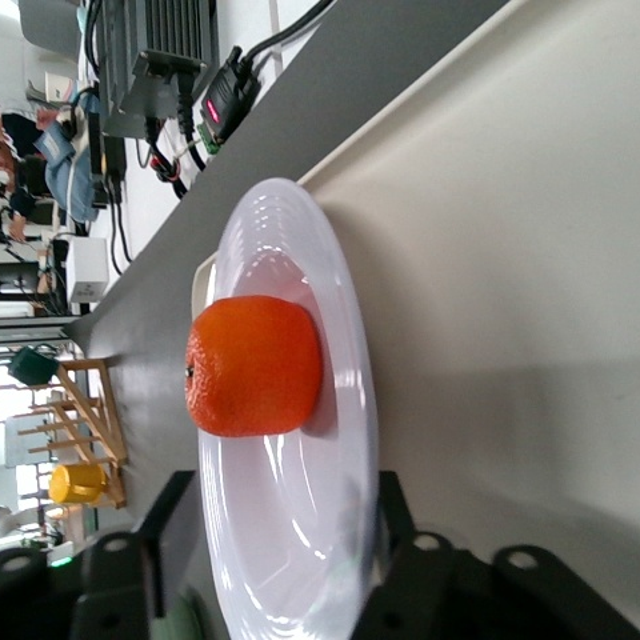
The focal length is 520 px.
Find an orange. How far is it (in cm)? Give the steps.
Pixel: (254, 347)
Edges: (254, 296), (254, 435)
Apparent size = 435 - 296 = 139 px
Physical size ≈ 6.1 cm
Depth = focal length * physical size / apparent size = 520 * 6.1 / 139 = 22.8 cm
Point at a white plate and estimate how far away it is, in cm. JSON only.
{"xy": [290, 499], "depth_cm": 27.4}
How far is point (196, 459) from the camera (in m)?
0.479
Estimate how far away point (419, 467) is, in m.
0.199
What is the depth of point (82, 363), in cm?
106.9
